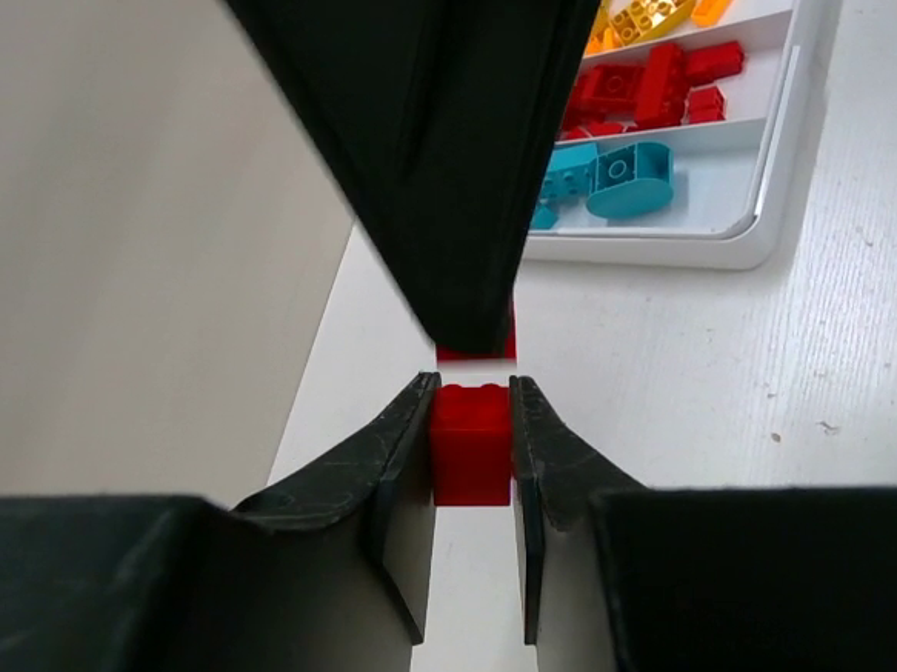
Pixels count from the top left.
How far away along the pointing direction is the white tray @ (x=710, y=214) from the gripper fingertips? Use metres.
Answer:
0.229 metres.
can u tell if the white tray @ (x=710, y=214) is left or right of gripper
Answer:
Right.
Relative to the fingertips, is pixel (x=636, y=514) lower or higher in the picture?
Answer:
Lower.
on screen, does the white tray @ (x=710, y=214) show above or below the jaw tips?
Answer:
Above.
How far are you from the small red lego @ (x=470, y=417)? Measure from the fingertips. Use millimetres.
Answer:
32 millimetres.
